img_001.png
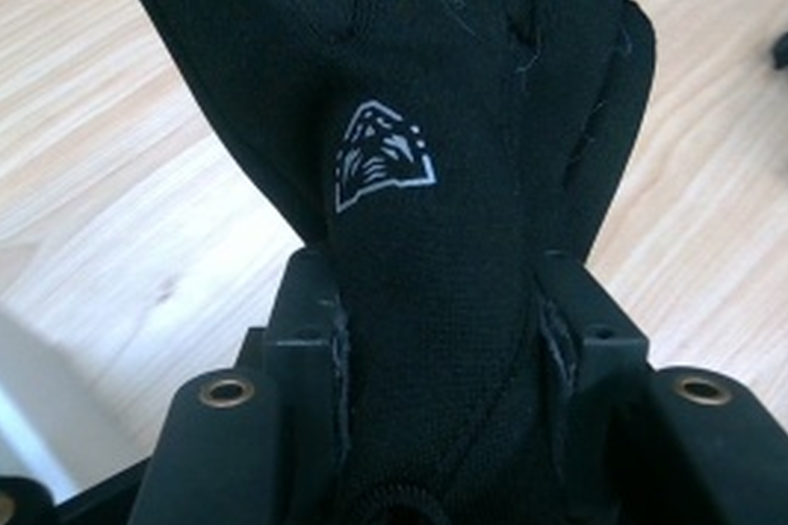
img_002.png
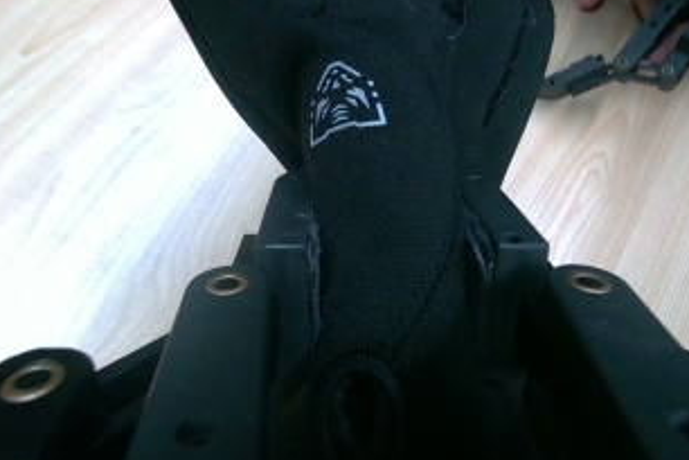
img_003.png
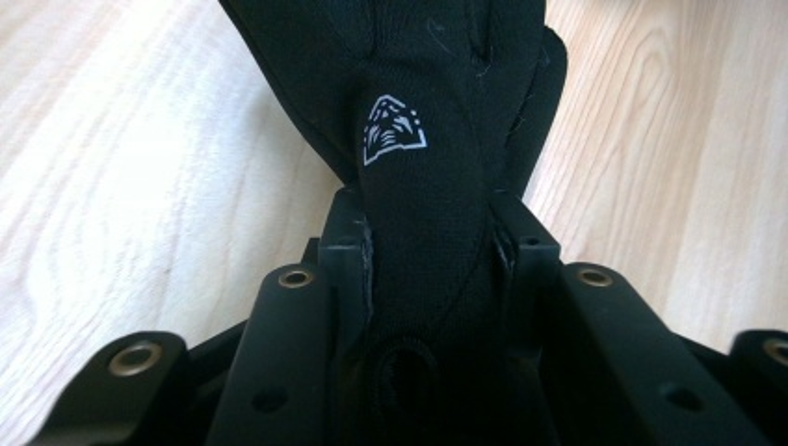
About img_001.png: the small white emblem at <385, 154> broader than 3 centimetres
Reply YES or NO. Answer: NO
